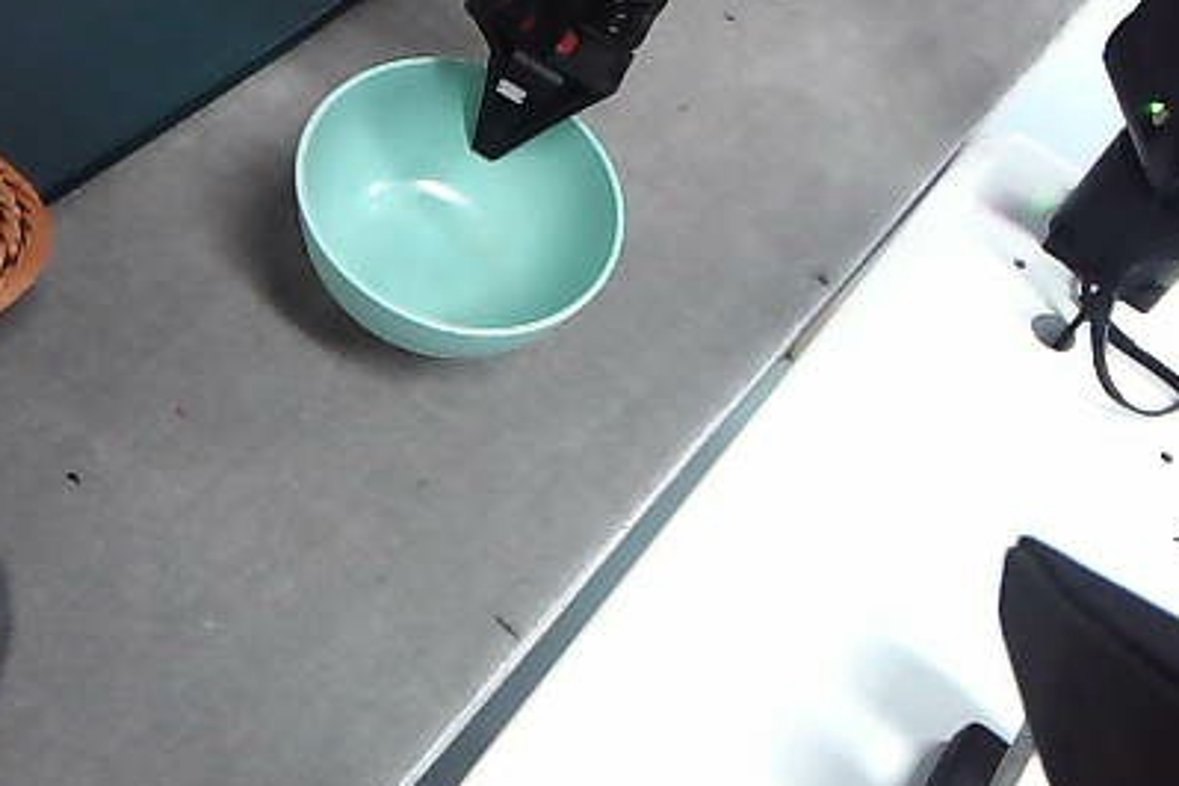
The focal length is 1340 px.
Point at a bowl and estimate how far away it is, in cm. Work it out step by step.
Pixel: (450, 249)
Edges: (305, 134), (596, 292)
Apparent span = √((596 - 305)² + (292 - 134)²) = 331 px
Physical span ≈ 12.4 cm
Depth = focal length · physical span / apparent span = 1340 · 12.4 / 331 = 50.2 cm
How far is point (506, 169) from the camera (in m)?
0.550
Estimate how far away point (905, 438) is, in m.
0.547
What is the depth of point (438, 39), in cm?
62.9
